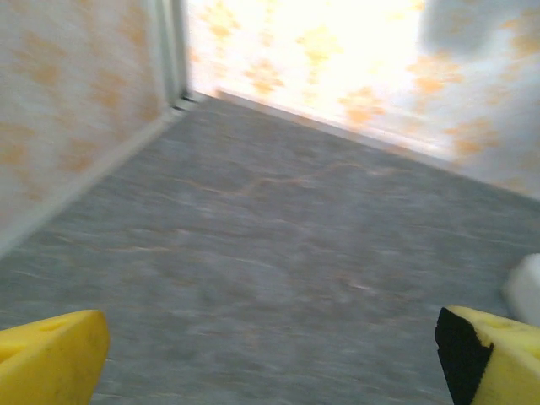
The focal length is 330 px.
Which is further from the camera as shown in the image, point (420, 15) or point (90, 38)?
point (90, 38)

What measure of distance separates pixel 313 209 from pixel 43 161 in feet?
1.03

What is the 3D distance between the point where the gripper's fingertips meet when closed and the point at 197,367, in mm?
167

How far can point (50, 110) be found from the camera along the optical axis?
366 mm

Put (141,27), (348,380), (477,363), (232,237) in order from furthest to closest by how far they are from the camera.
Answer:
(141,27)
(232,237)
(348,380)
(477,363)

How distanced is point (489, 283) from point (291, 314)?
0.19m

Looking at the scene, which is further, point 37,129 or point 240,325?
point 37,129

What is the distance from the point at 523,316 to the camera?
266 millimetres

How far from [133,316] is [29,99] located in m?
0.26

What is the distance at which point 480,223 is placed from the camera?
0.35 metres

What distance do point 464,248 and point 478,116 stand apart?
0.17m

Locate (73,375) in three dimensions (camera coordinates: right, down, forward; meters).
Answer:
(-0.047, 0.042, 0.081)

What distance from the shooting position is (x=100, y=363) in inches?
3.66

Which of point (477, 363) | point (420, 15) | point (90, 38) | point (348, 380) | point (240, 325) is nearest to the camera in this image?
point (477, 363)

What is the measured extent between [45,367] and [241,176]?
1.027 feet

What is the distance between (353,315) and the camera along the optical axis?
26.9 centimetres

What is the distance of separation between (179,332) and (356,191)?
0.24m

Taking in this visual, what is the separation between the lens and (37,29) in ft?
1.07

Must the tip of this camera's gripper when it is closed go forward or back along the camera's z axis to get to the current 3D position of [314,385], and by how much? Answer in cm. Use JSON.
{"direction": "forward", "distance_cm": 13.6}

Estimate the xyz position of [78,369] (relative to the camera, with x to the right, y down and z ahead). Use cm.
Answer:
(-4.7, 4.2, 8.3)

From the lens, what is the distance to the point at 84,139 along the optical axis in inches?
16.68

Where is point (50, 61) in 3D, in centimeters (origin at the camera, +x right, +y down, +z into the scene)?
(-22.8, -15.0, 34.7)

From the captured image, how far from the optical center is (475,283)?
0.30m

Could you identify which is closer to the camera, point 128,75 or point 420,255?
point 420,255

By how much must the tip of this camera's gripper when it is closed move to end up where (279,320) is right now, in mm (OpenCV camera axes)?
(10, 57, 167)

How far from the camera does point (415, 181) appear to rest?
0.40 m

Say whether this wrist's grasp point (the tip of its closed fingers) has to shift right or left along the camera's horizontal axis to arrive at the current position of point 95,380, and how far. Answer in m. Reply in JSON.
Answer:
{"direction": "left", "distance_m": 0.048}
